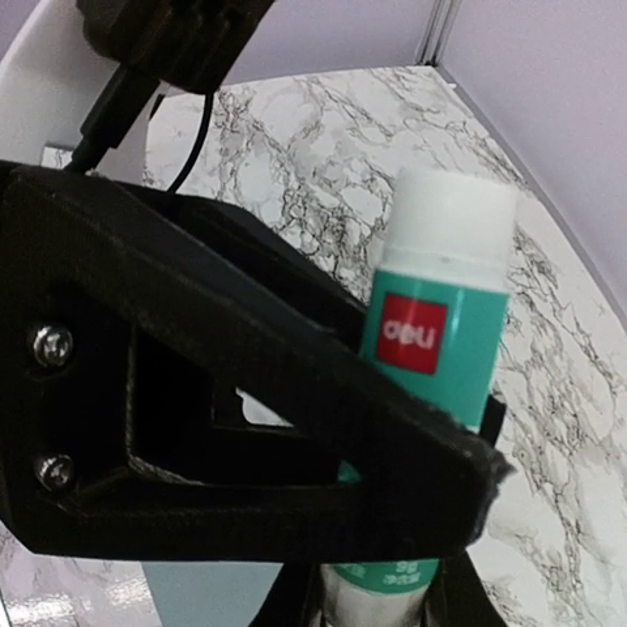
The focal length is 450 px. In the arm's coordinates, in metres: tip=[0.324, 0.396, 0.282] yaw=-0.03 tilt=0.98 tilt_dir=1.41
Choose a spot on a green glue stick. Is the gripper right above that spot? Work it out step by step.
Green glue stick: pixel (440, 299)
Where the gripper would land: (361, 538)
Error right in the image ≈ -0.002 m
Error up in the image ≈ 0.028 m
Image right, in the arm's axes = (cos(yaw), sin(yaw)) = (cos(-0.03), sin(-0.03)) = (1.000, -0.030)
Image up, in the arm's axes = (-sin(yaw), cos(yaw)) = (0.030, 1.000)
Move = error right × image right + error up × image up = -0.002 × (1.000, -0.030) + 0.028 × (0.030, 1.000) = (-0.001, 0.028) m
New position = tip + move = (0.324, 0.396) + (-0.001, 0.028) = (0.323, 0.424) m
Length of the move = √((-0.001)² + 0.028²) = 0.028 m
Lined up (within 0.02 m)? 0.028 ≥ 0.02, so no
